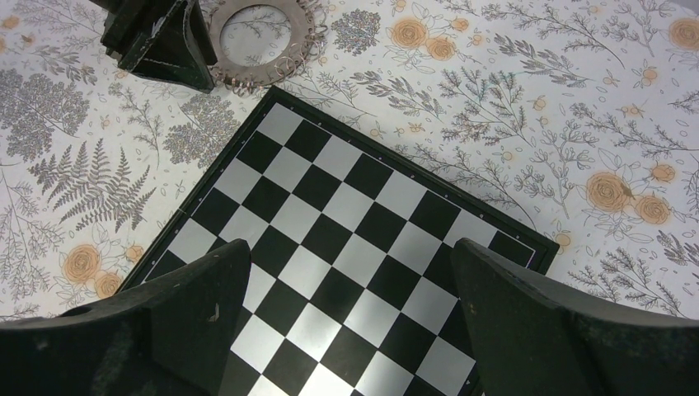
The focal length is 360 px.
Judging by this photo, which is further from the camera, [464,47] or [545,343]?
[464,47]

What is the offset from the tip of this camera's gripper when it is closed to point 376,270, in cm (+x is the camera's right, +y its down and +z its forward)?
(2.1, 4.2, 16.5)

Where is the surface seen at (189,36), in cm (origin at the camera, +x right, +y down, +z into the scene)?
(-14.4, -14.6, 31.3)

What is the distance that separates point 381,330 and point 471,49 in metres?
0.306

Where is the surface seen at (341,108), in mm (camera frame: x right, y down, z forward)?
(-12, -100, 382)

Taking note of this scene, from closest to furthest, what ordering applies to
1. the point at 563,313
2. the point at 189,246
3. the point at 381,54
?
the point at 563,313 < the point at 189,246 < the point at 381,54

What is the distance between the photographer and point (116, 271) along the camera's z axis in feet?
1.171

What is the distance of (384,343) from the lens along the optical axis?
0.298m

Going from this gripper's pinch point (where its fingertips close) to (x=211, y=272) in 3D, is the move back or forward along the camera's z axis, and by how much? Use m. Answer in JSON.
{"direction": "back", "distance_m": 0.040}

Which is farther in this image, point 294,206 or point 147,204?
point 147,204

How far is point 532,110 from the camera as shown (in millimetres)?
362

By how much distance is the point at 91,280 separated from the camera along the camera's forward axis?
35.7 centimetres

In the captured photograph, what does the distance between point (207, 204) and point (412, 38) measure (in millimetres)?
284

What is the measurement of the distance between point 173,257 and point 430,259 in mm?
238

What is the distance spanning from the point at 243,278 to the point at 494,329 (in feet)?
0.302

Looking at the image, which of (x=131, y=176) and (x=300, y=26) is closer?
(x=131, y=176)

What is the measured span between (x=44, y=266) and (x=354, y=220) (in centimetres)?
32.8

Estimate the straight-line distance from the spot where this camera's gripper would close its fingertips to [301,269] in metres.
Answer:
0.182

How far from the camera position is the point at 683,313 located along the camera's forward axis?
11.88 inches

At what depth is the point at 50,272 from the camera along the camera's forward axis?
0.363m

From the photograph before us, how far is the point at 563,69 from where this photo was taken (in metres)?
0.371

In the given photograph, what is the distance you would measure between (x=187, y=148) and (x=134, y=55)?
110 millimetres

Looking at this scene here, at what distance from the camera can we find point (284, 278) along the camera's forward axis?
0.319 m

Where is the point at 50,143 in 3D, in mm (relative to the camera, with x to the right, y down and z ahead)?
(-347, -67, 404)

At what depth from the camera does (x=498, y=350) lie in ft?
0.338

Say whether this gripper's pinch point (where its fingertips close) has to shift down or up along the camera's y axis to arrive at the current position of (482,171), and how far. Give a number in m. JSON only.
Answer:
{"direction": "up", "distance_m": 0.049}

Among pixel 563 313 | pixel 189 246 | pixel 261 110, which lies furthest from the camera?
pixel 261 110
